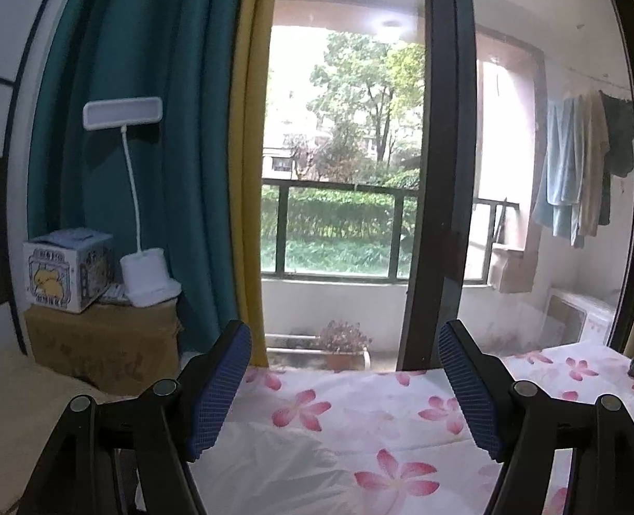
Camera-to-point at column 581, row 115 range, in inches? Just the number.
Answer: 40.7
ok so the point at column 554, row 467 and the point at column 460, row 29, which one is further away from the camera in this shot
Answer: point at column 460, row 29
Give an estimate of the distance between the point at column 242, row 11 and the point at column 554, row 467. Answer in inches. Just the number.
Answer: 31.3
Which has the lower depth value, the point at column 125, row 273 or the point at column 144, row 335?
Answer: point at column 144, row 335
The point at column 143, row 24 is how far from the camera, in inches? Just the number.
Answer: 16.1
